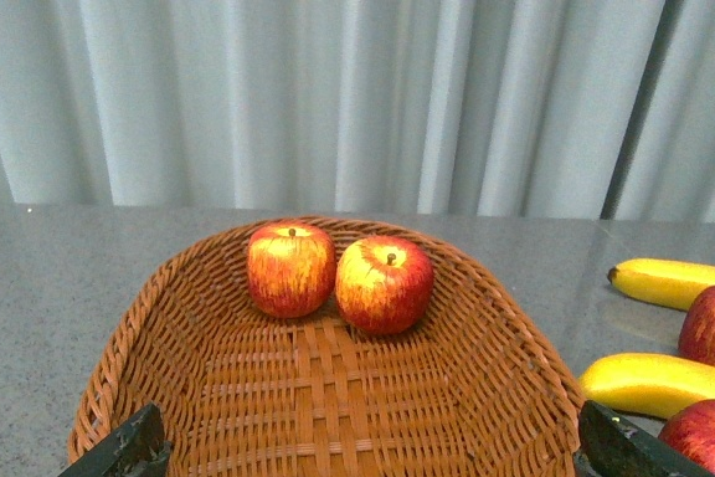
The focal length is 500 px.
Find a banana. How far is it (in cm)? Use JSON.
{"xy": [644, 384], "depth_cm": 31.0}
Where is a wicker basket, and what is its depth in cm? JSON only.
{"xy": [346, 462], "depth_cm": 27.0}
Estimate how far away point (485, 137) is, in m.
0.631
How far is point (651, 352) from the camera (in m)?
0.386
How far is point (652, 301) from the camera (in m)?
0.447
